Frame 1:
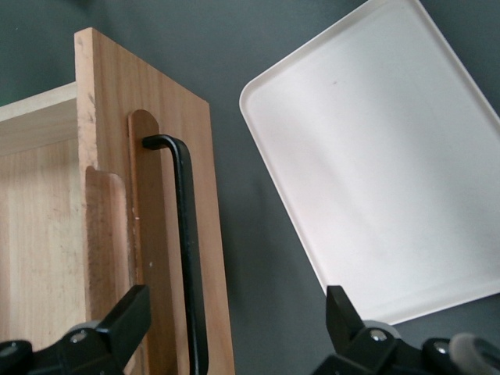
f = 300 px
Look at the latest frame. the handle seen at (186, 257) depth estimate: 181 millimeters
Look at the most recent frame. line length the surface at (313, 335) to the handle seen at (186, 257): 320 millimeters
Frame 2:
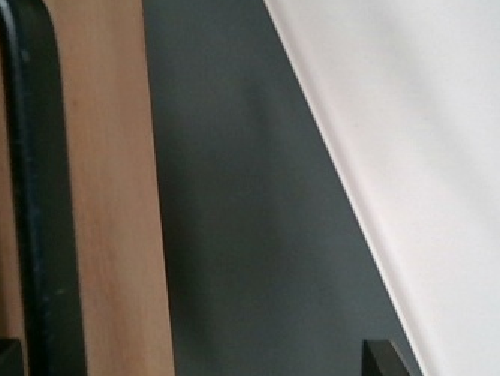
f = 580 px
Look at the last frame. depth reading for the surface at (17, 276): 161 millimeters
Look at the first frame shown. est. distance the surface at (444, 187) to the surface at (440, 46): 180 millimeters
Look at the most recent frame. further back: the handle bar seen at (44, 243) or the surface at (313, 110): The surface at (313, 110)
